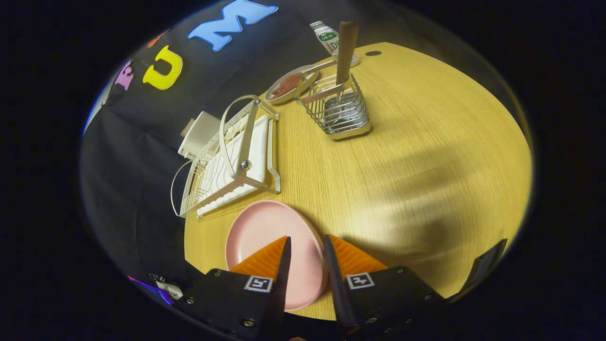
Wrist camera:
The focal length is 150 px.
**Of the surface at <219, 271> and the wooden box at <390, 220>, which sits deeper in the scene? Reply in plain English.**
No wooden box in view, so I can't say.

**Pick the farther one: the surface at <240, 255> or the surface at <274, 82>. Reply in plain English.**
Looks like the surface at <274, 82>.

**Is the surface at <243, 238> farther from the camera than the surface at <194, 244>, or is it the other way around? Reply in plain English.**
The surface at <194, 244> is farther.

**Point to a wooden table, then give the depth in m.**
<426, 156>, 0.134 metres

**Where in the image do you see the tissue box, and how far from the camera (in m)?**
There isn't a tissue box in this view.

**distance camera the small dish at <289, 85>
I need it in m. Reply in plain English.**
It's 0.401 metres away.

